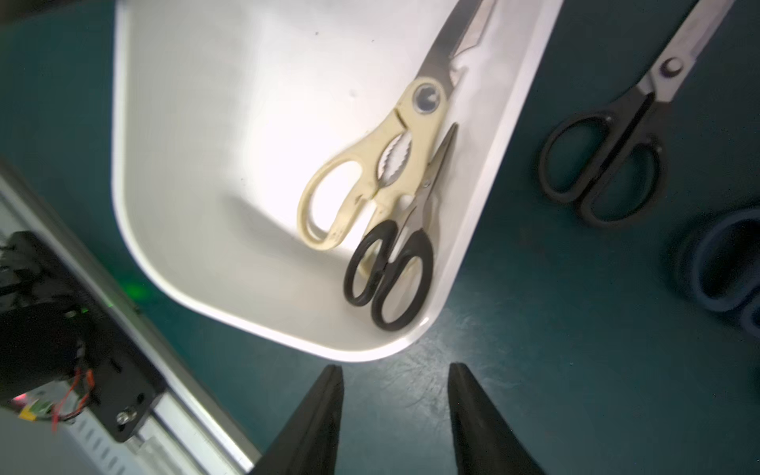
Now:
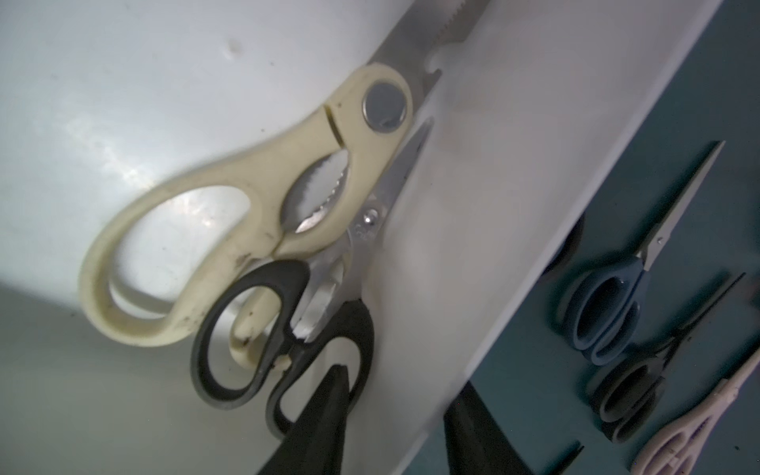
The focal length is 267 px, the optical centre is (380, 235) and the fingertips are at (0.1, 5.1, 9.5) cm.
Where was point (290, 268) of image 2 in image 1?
[387, 224]
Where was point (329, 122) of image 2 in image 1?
[397, 116]
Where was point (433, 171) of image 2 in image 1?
[472, 135]
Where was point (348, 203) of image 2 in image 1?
[412, 163]
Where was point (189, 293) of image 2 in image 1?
[336, 220]
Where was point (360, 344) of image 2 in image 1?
[423, 260]
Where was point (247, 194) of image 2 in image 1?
[359, 164]
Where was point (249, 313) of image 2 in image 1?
[369, 247]
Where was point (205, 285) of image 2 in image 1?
[342, 215]
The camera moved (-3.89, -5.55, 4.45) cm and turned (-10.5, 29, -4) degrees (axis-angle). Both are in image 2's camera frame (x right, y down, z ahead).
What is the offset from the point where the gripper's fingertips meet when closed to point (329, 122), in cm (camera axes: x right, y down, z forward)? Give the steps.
Same point in image 1: (397, 116)
Lens distortion: small, but non-square pixels can throw off triangulation
Estimated depth: about 8.5 cm
Right of the camera: about -1.6 cm
Down from the camera: about -3.4 cm
From the fingertips = (right, down, depth) - fingertips = (-1.6, -3.4, 8.5) - (0.1, 5.1, 9.5) = (-1.7, -8.5, -1.0) cm
Between the fingers? no
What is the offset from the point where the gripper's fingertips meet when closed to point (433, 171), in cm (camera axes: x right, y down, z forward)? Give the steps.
Same point in image 1: (472, 135)
Lens distortion: small
Without the rotation = (472, 135) rotated by (10.5, -29, 4) degrees = (343, 83)
Parallax in x = 343 - 433 = -90 px
Pixels from centre = 343 - 380 = -37 px
Depth = (focal length * move right - pixels from centre * move ahead) / parallax = (267 * (-3.89) - (-37) * 4.45) / (-90) = (-1038.63 - (-164.65)) / (-90) = -873.98 / (-90) = 9.7 cm
Right of the camera = (x - centre x) * depth / focal length = (433 - 380) * 9.7 / 267 = 1.9 cm
Down from the camera = (y - centre y) * depth / focal length = (171 - 235) * 9.7 / 267 = -2.3 cm
From the fingertips = (right, down, depth) - fingertips = (1.9, -2.3, 9.7) - (0.1, 5.1, 9.5) = (1.8, -7.4, 0.2) cm
Between the fingers? no
